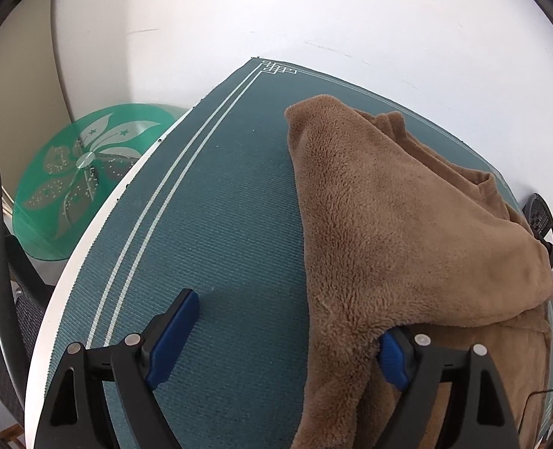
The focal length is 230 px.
point column 151, row 286 range from camera: 11.7 cm
point column 103, row 232–point column 211, row 362 distance: 11.3 cm
camera depth of point column 103, row 232: 12.9 cm
depth to point column 98, row 135: 41.3 cm
further back: point column 292, row 44 or point column 211, row 362: Point column 292, row 44
3D distance between point column 268, row 96 and point column 131, row 276: 27.5 cm
camera-to-point column 131, row 276 distance: 11.8 cm
point column 268, row 96 depth value: 28.2 cm
